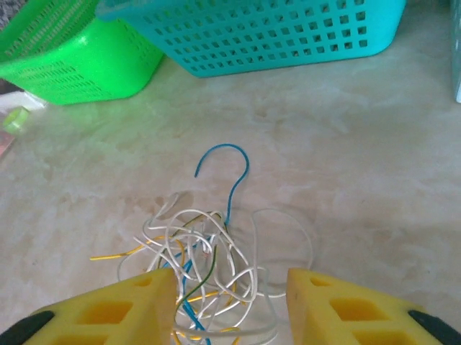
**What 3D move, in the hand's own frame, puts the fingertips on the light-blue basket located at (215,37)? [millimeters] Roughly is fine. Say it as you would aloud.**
Thirteen millimetres left, then seventy-four millimetres up, then one hundred ninety-five millimetres forward

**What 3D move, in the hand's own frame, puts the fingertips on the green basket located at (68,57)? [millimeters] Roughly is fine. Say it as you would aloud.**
One hundred fifty-three millimetres left, then fifty-eight millimetres up, then two hundred nineteen millimetres forward

